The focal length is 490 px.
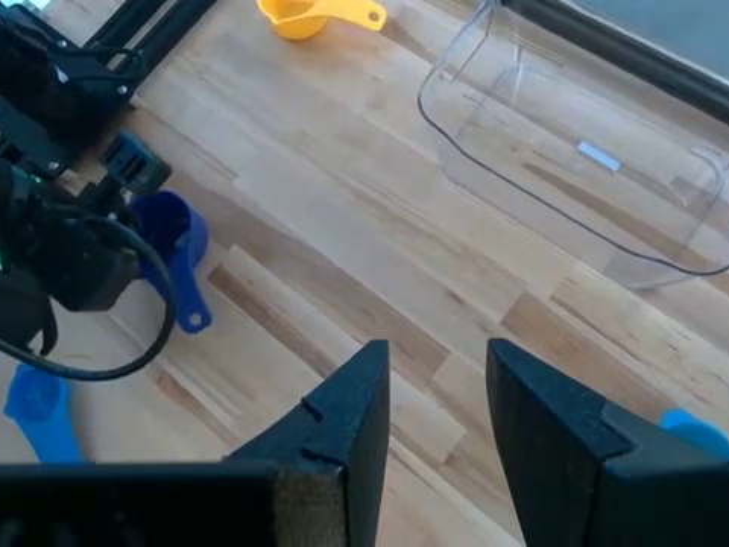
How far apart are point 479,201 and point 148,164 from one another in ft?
0.919

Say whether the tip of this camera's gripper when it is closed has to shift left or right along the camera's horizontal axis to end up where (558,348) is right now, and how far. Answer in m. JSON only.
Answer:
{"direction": "right", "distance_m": 0.147}

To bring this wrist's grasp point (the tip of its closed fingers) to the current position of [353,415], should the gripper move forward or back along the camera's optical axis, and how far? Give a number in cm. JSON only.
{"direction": "back", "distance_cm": 3.8}

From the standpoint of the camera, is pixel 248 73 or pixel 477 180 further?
pixel 248 73

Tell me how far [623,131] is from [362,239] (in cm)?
26.5

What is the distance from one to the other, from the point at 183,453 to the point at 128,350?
114mm

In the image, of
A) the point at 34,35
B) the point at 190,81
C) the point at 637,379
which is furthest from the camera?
the point at 190,81

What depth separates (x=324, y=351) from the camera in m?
0.448

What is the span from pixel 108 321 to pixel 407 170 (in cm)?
32.8

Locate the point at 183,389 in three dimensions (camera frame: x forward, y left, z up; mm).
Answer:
(465, 167, -107)

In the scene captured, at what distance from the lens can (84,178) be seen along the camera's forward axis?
1.786 feet

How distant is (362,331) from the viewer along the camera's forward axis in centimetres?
44.5

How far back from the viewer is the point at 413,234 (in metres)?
0.459

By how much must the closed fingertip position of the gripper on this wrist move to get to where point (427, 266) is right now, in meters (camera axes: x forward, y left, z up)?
(0.341, -0.041, 0.025)

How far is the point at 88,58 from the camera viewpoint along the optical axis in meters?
0.534

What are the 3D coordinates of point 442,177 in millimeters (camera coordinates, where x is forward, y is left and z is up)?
(468, -76, 92)

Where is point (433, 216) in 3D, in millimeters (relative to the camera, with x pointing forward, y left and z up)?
(460, -66, 53)

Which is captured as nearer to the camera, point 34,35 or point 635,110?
point 635,110

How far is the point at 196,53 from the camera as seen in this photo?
56.0cm

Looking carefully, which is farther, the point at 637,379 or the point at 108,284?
the point at 637,379

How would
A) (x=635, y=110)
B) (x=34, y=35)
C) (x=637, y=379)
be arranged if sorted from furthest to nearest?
(x=34, y=35)
(x=635, y=110)
(x=637, y=379)

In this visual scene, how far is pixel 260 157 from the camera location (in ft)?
1.678

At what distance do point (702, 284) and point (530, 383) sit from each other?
1.350 feet

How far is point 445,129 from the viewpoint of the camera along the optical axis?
47.9cm

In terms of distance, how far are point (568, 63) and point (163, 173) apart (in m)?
0.388

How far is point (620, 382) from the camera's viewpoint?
0.392 meters

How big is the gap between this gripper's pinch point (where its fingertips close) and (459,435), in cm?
32.7
